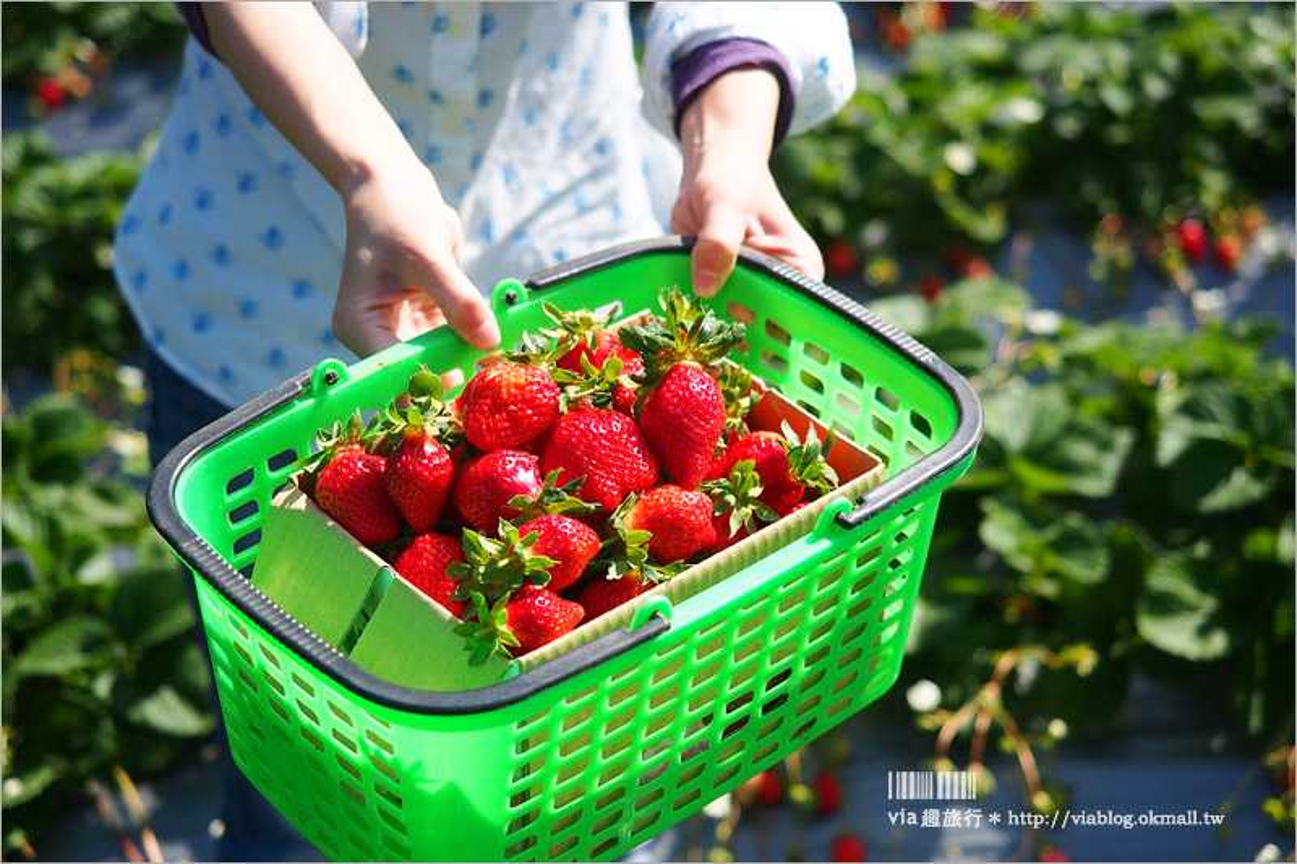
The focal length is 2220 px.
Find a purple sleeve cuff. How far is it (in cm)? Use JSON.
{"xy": [725, 62], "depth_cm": 103.0}
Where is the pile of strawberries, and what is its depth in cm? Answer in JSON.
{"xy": [566, 474], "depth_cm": 89.7}
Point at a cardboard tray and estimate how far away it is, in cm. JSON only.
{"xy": [423, 626], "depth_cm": 84.7}
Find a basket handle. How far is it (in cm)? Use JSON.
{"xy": [850, 313], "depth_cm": 95.2}
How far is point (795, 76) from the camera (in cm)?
105.9
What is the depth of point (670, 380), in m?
0.909
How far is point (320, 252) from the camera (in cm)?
105.3
